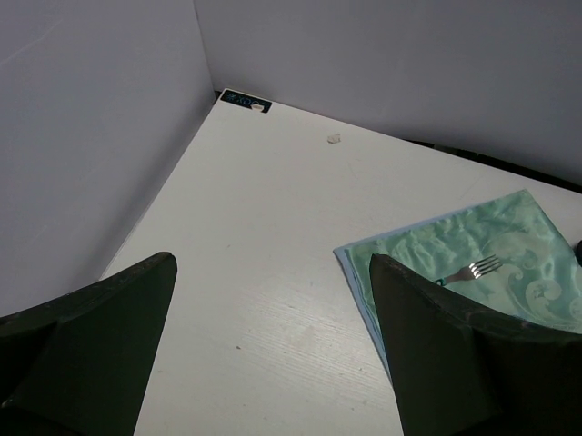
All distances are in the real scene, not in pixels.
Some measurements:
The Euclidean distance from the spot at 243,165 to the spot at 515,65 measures 483 mm.
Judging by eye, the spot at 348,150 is 719 mm from the camera.
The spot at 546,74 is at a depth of 546 mm.
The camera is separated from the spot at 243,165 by 699 mm.
